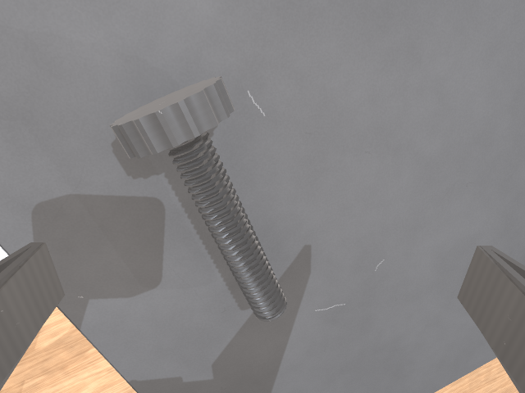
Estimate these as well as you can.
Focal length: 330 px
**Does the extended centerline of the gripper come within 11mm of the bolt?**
No

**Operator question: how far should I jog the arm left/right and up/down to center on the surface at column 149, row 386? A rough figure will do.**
58mm left and 110mm down, then it's aligned.

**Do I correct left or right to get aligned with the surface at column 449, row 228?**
Going by the photo, right.

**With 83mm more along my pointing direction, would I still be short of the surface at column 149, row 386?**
No

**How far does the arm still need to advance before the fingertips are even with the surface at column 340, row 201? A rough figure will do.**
The surface at column 340, row 201: 73mm.

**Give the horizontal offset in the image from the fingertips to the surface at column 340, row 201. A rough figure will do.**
38mm right, roughly.

